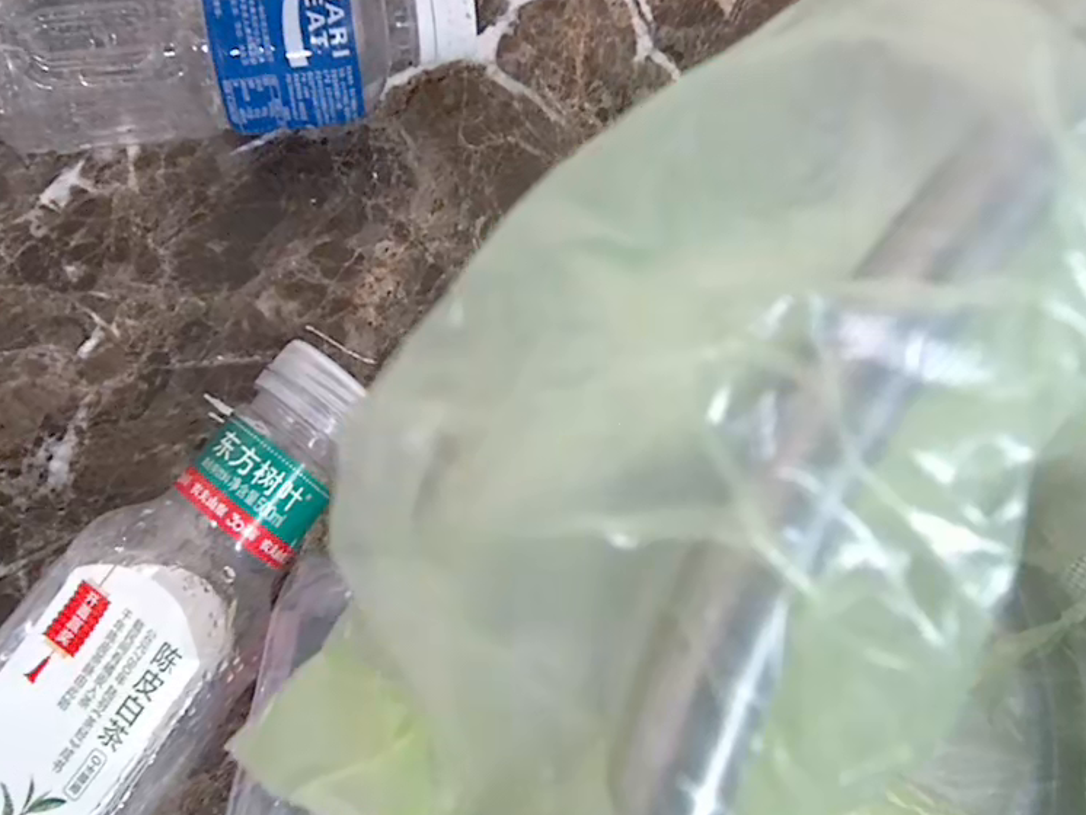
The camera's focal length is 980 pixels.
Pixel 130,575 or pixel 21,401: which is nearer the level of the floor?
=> Pixel 21,401
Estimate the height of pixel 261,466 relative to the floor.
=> 4.8 cm
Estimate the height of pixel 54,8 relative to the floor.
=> 6.0 cm
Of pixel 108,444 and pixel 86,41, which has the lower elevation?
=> Pixel 108,444
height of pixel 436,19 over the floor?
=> 4.5 cm
